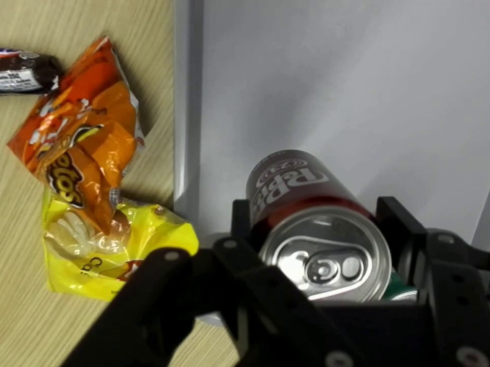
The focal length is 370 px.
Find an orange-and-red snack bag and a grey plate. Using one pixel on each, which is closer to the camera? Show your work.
Orange-and-red snack bag: at (78, 136), depth: about 24.0 cm
Grey plate: at (402, 87), depth: about 30.3 cm
Depths: 24.0 < 30.3
Closer to the camera: orange-and-red snack bag
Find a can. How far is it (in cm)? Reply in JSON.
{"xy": [318, 238], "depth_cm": 14.2}
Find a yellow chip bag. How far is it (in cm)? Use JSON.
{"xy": [94, 259], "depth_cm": 31.1}
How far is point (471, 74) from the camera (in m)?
0.301
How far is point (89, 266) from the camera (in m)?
0.301
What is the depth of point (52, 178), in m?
0.243
